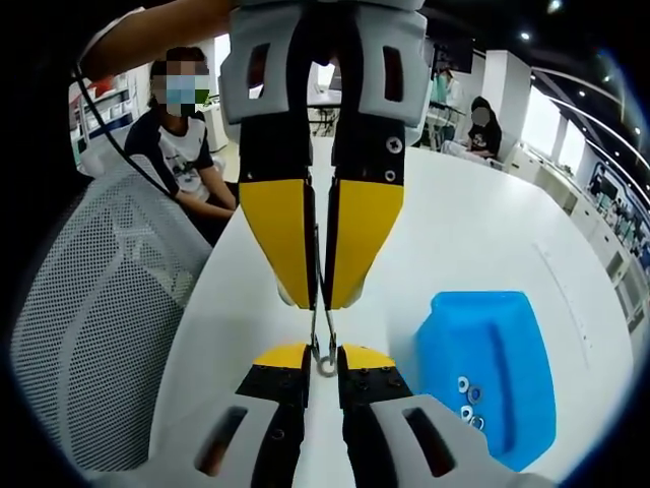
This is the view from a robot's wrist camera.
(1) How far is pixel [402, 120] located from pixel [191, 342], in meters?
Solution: 0.224 meters.
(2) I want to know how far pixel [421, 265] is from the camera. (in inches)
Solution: 9.5 inches.
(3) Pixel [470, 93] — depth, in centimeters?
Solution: 253.8 centimeters.
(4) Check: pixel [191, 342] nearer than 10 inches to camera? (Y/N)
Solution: Y.
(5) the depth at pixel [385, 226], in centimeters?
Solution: 7.1 centimeters.
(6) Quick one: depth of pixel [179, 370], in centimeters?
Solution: 13.5 centimeters.
